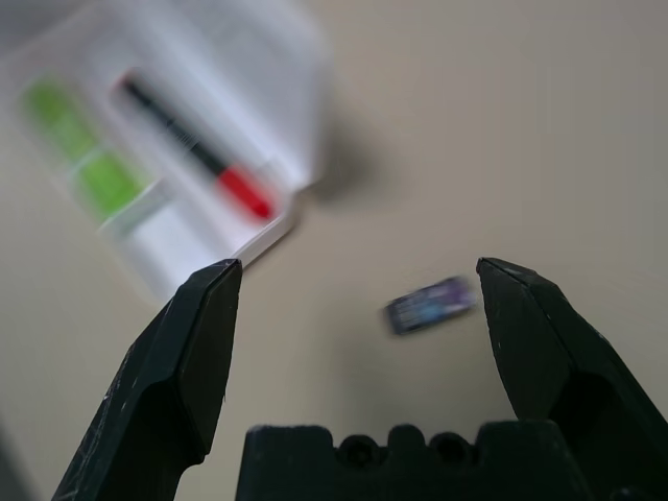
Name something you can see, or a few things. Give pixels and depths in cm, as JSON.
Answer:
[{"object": "block", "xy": [428, 305], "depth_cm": 18.8}]

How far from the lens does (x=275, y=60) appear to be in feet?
0.510

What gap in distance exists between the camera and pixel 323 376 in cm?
19.7

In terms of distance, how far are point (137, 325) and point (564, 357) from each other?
197 millimetres

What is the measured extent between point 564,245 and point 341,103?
146 millimetres

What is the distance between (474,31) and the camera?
0.831 feet

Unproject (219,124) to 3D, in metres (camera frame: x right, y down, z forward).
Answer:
(-0.062, -0.071, 0.233)

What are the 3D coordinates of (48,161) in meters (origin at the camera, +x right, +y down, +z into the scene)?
(-0.170, -0.054, 0.247)

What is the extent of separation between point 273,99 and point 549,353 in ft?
0.476

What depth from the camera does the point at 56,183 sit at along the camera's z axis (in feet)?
0.793

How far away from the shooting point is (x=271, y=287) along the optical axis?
213 mm

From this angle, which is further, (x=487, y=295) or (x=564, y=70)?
(x=564, y=70)

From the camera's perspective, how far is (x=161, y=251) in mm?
221

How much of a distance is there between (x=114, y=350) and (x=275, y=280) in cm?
8.9

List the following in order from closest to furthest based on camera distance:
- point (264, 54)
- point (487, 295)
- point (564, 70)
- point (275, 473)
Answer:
point (275, 473)
point (487, 295)
point (264, 54)
point (564, 70)

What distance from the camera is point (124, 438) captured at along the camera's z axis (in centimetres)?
6.5

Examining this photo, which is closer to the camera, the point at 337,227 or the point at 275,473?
the point at 275,473

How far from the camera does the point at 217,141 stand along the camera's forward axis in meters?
0.236
